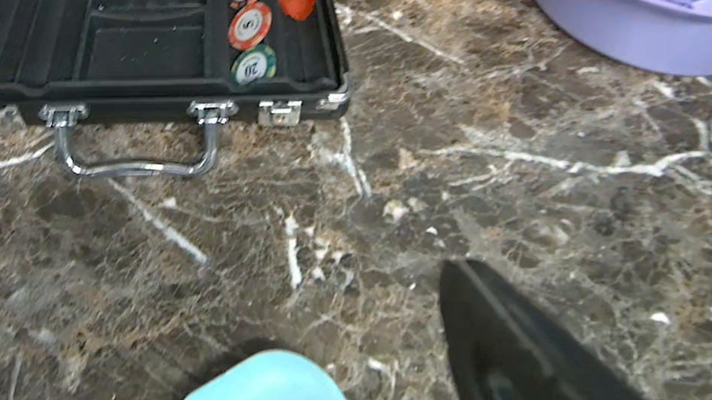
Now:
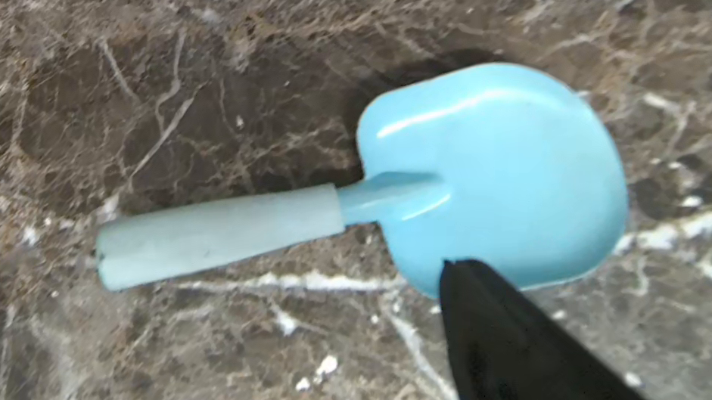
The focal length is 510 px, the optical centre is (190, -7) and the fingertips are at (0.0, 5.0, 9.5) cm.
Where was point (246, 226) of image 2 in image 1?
out of view
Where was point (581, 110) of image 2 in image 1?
[329, 385]
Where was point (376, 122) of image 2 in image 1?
out of view
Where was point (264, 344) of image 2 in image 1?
out of view
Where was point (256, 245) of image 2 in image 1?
out of view
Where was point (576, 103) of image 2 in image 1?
[325, 379]
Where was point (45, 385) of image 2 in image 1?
out of view
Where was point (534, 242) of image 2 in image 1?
out of view
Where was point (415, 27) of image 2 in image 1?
[213, 324]
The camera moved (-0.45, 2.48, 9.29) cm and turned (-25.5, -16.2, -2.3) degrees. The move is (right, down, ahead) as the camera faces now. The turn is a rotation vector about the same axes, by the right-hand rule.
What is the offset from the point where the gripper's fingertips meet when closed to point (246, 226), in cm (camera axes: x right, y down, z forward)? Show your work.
In image 1: out of view, so can't triangulate
Estimated depth: about 20.2 cm
Right of the camera: about 2.2 cm
Down from the camera: about 8.6 cm
From the fingertips = (right, down, depth) - fingertips = (2.2, 8.6, 20.2) - (0.0, 5.0, 9.5) = (2.2, 3.6, 10.7) cm
Between the fingers? no
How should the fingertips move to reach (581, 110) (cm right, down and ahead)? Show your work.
In image 1: (329, 385)
Lens distortion: small
Without the rotation = (329, 385) rotated by (25.5, 16.2, 2.3) degrees = (443, 130)
Parallax in x = 443 - 581 = -138 px
Pixels from centre = 443 - 190 = 253 px
Depth = (focal length * move right - pixels from centre * move ahead) / parallax = (510 * (-0.45) - 253 * 9.29) / (-138) = (-229.5 - 2350.37) / (-138) = -2579.87 / (-138) = 18.7 cm
Right of the camera: about 14.4 cm
Down from the camera: about 4.0 cm
From the fingertips = (right, down, depth) - fingertips = (14.4, 4.0, 18.7) - (0.0, 5.0, 9.5) = (14.4, -1.0, 9.2) cm
Between the fingers? no
